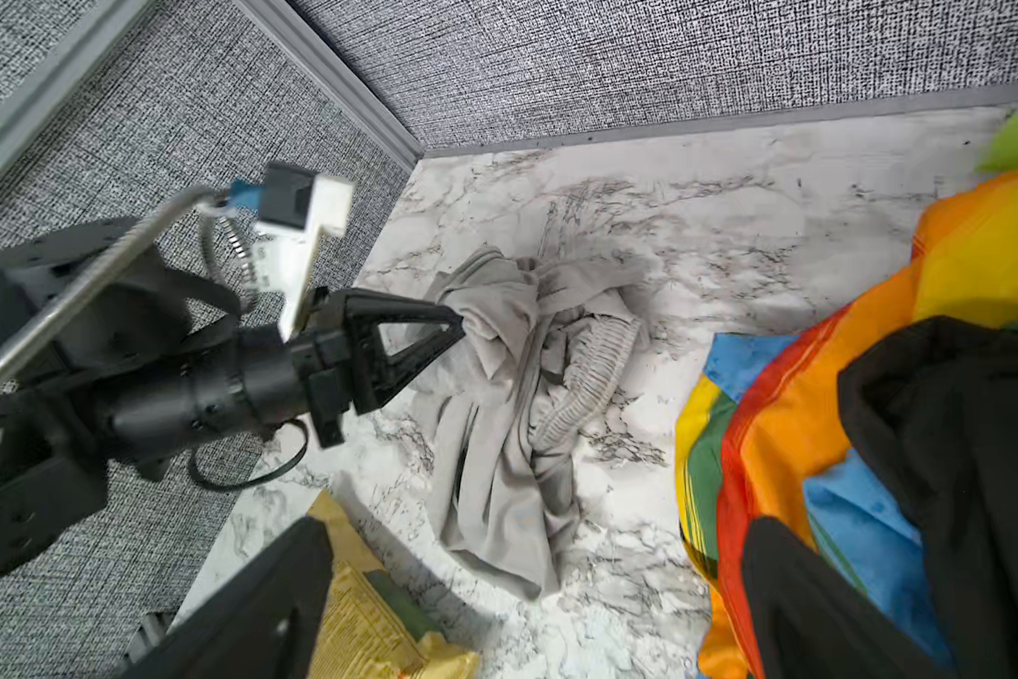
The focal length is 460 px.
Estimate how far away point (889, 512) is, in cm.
21.7
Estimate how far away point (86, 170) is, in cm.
54.3
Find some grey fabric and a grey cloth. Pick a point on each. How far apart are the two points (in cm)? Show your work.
Grey fabric: pixel (526, 10), depth ~ 52.8 cm
Grey cloth: pixel (559, 347), depth ~ 40.7 cm
Difference across the image ~ 34.4 cm
Depth difference = 52.8 - 40.7 = 12.1 cm
Distance = sqrt(difference across the image**2 + depth difference**2) = sqrt(34.4**2 + 12.1**2) = 36.5 cm
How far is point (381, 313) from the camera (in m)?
0.289
